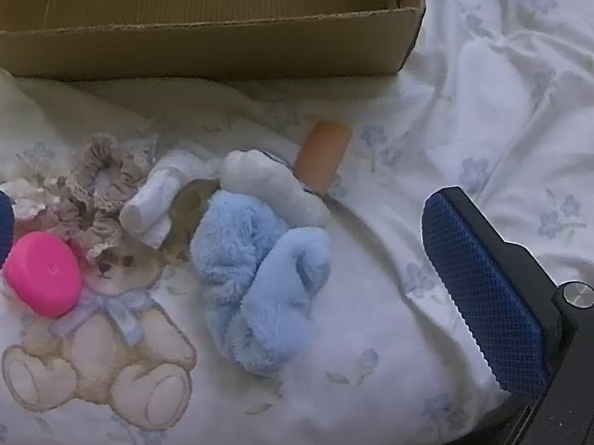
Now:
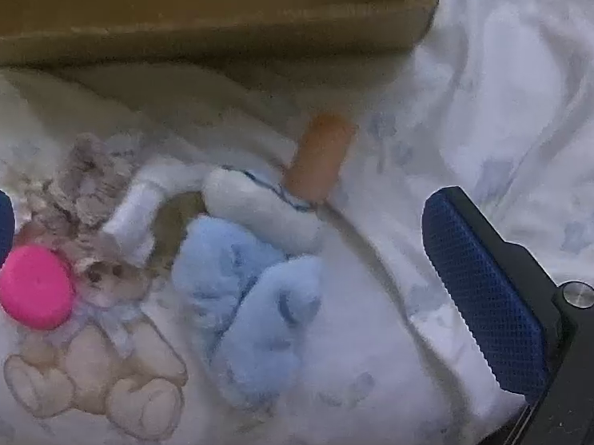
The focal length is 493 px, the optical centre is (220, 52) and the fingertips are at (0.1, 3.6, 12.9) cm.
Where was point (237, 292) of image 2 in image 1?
[253, 262]
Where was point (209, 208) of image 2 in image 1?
[227, 186]
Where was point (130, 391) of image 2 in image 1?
[136, 378]
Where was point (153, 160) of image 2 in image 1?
[170, 153]
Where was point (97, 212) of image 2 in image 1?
[115, 199]
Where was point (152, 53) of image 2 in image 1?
[162, 71]
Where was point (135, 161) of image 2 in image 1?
[151, 158]
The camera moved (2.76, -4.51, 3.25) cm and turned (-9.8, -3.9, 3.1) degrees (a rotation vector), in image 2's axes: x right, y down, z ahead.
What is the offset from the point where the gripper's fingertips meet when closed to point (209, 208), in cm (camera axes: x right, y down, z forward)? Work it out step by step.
Same point in image 1: (227, 186)
Lens distortion: small
With the camera's turn undone = (227, 186) rotated by (9.8, 3.9, -3.1) degrees = (265, 98)
Shift in y = 98 - 208 = -110 px
Pixels from centre = 98 - 52 = 46 px
Depth = (focal length * move down - pixels from centre * move ahead) / shift = (493 * (-4.51) - 46 * 3.25) / (-110) = (-2223.43 - 149.5) / (-110) = -2372.93 / (-110) = 21.6 cm
Right of the camera: about -0.5 cm
Down from the camera: about 7.1 cm
Offset = (right, down, depth) - fingertips = (-0.5, 7.1, 21.6) - (0.1, 3.6, 12.9) = (-0.6, 3.5, 8.7) cm
Between the fingers? no
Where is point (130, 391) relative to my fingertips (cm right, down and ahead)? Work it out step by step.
Same point in image 1: (136, 378)
Lens distortion: too large to triangulate
Estimated depth: about 21.2 cm
Right of the camera: about -4.8 cm
Down from the camera: about 17.9 cm
Offset = (right, down, depth) - fingertips = (-4.8, 17.9, 21.2) - (0.1, 3.6, 12.9) = (-4.9, 14.3, 8.3) cm
Between the fingers? no
